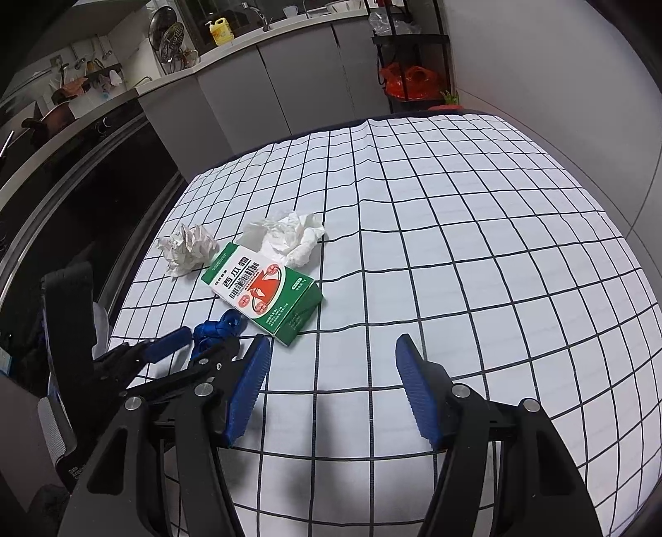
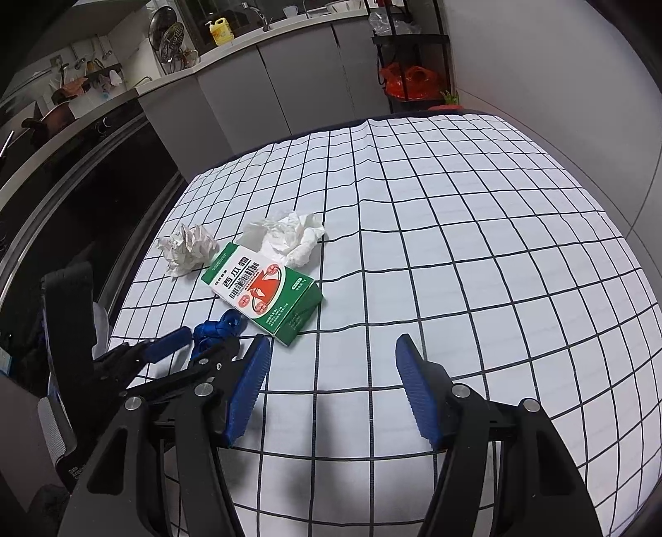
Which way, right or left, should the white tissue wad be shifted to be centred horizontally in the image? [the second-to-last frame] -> right
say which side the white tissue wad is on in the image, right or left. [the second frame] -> left
